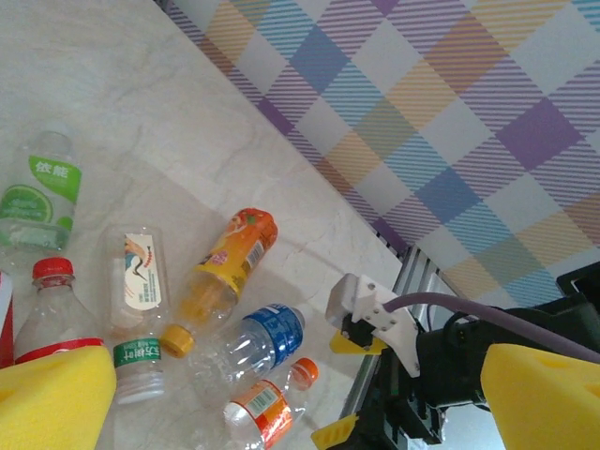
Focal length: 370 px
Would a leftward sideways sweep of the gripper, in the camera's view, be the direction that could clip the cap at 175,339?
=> Yes.
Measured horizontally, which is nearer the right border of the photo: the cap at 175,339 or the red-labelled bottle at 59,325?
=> The cap.
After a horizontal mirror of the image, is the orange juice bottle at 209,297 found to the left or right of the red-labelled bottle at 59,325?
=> Left.
